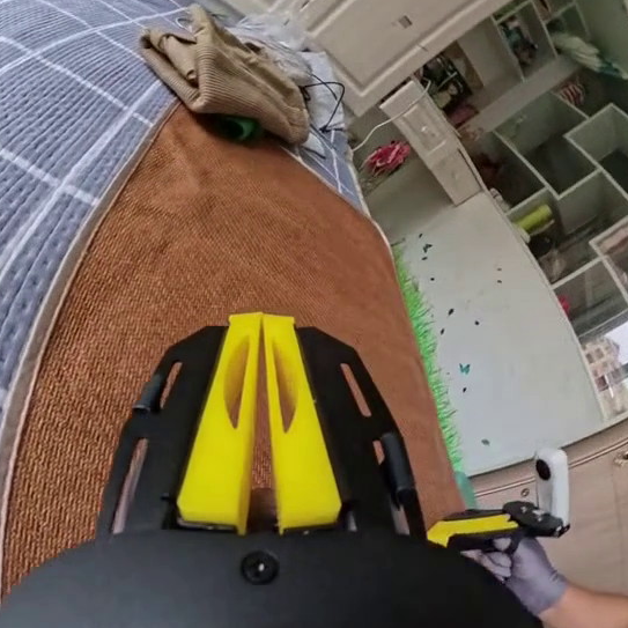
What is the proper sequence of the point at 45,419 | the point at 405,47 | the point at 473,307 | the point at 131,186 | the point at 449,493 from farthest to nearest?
the point at 473,307 > the point at 405,47 > the point at 449,493 > the point at 131,186 > the point at 45,419

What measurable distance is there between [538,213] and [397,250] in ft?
4.67

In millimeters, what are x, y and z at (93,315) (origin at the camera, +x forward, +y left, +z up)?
(309, 243, -1)

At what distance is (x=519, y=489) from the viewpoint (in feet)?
6.50

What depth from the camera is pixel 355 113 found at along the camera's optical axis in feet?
6.60

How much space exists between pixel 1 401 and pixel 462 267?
9.734ft

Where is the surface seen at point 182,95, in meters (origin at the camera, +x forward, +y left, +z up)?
(0.646, 0.302, 0.535)

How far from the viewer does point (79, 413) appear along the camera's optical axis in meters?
0.25

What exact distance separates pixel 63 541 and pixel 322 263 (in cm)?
72.5

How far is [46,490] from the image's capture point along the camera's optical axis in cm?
19.0

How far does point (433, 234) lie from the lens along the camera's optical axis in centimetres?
302.1

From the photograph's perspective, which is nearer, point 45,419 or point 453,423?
point 45,419

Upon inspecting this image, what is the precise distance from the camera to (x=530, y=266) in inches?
88.78

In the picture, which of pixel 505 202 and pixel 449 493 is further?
pixel 505 202

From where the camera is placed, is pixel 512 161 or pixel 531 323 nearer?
pixel 531 323

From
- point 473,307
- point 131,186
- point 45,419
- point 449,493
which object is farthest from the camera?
point 473,307

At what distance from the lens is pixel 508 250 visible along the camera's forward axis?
2432 mm

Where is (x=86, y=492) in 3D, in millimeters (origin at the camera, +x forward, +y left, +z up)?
(219, 198, -161)

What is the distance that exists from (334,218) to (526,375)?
188.4 cm

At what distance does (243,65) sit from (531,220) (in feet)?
9.28

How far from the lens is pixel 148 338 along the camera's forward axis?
35.2 cm

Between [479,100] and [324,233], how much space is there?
3.36 metres

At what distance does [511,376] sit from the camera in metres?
2.09
